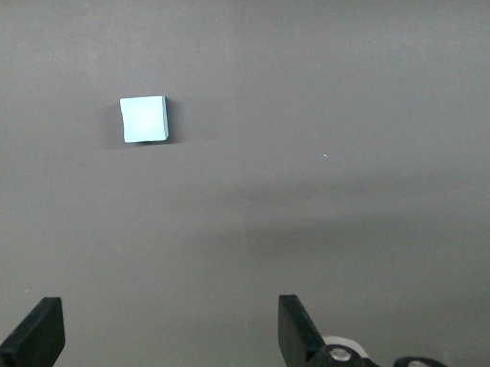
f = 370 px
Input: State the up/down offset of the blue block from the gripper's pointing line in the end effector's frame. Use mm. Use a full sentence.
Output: In end-effector coordinates, the vertical delta from the gripper's pointing axis to the blue block is 124 mm up.
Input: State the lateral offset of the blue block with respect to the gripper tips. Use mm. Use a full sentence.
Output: The side-to-side move that centers the gripper on the blue block is 61 mm to the left.
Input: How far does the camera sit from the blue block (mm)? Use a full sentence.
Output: Looking through the camera, the blue block is about 522 mm away.
